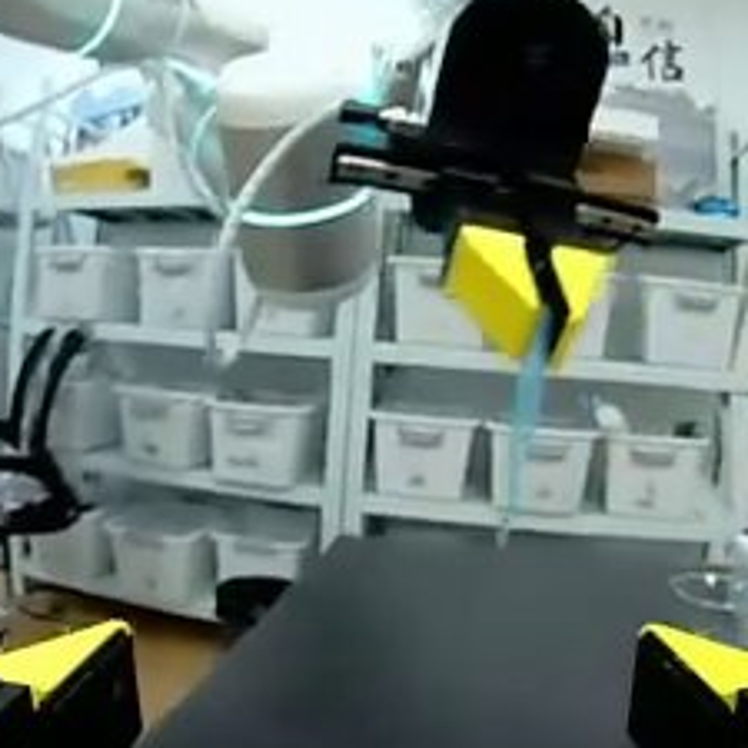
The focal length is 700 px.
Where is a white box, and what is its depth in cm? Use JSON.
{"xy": [260, 440], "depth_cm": 191.3}
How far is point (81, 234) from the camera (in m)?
2.532
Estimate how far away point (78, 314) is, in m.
2.047
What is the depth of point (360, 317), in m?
1.916
